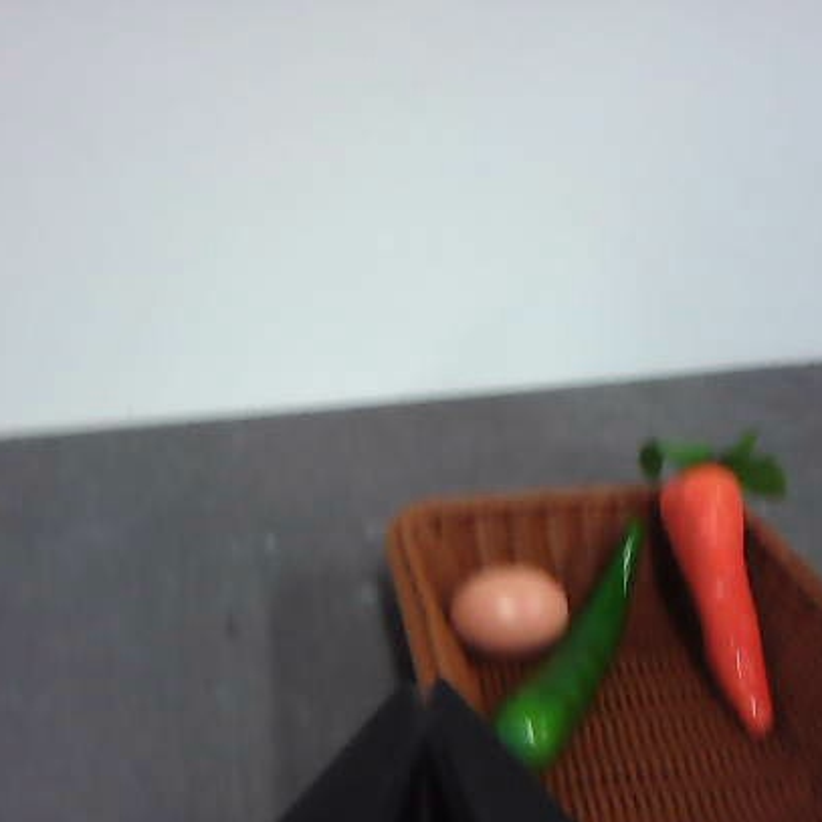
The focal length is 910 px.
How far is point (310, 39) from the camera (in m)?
0.640
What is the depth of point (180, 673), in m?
0.472
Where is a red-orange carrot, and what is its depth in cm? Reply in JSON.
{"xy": [703, 520], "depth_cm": 45.9}
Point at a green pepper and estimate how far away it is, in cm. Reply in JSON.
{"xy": [538, 717], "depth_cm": 37.6}
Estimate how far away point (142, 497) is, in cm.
63.0
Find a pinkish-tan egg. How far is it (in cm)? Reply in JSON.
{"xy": [511, 606], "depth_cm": 44.3}
